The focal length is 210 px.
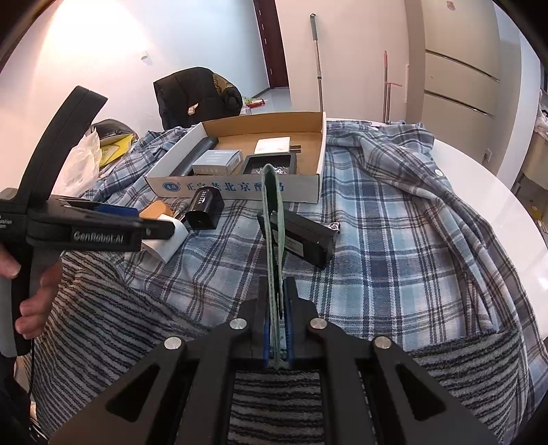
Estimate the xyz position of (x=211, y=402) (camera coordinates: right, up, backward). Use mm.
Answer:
(-16, -45, -39)

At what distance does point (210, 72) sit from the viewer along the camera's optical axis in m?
1.151

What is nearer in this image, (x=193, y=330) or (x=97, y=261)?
(x=193, y=330)

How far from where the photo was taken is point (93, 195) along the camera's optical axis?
31.8 centimetres

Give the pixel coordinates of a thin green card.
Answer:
(271,222)

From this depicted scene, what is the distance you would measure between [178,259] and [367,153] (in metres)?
0.259

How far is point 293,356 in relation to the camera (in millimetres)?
63

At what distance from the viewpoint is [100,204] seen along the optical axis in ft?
0.550

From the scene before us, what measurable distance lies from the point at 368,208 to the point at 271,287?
162 mm

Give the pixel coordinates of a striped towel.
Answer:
(102, 325)

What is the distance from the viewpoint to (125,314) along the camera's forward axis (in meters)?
0.128

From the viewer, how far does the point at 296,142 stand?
12.60 inches

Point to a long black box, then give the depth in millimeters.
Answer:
(307, 240), 158 millimeters

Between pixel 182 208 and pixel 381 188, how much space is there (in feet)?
0.814

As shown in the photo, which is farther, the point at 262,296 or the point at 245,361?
the point at 262,296

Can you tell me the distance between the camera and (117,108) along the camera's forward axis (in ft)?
3.969

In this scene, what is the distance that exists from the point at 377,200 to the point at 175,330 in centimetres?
23.8

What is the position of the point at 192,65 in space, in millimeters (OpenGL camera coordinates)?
(-962, 1962, -1818)

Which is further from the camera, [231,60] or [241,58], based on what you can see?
[241,58]

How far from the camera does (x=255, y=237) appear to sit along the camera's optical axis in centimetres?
20.8
